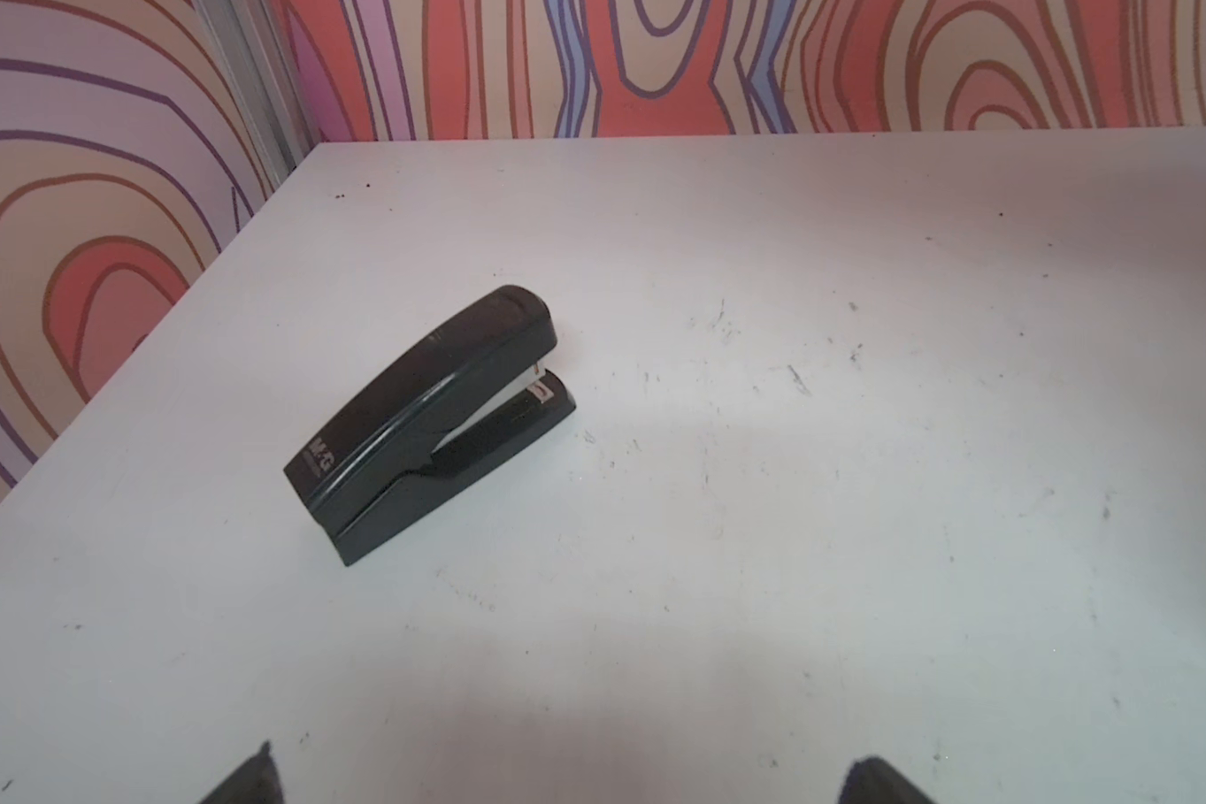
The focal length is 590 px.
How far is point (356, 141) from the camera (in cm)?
42.1
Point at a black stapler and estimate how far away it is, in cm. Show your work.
Location: (431, 420)
Edge pixels: (306, 508), (556, 336)
Size in the image = sqrt((556 - 306)**2 + (508 - 336)**2) = 303 px
Actual size ~ 9.7 cm
Depth = focal length * actual size / size in the image = 590 * 9.7 / 303 = 18.9 cm
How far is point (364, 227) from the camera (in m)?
0.345
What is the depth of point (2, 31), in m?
0.268
